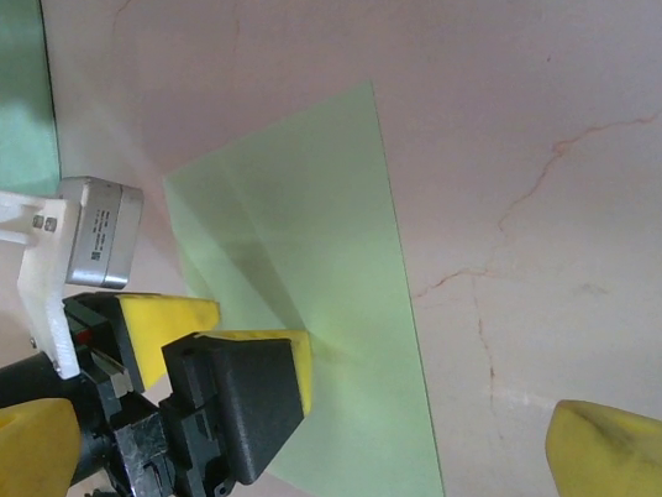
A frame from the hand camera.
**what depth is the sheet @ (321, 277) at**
Maybe 8.7 in.

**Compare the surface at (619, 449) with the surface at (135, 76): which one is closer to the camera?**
the surface at (619, 449)

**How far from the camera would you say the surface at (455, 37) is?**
6.0 in.

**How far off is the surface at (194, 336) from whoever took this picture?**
7.7 in from the camera.

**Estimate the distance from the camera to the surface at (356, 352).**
Maybe 8.4 in.

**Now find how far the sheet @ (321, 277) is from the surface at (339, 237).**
Roughly 0.9 in.

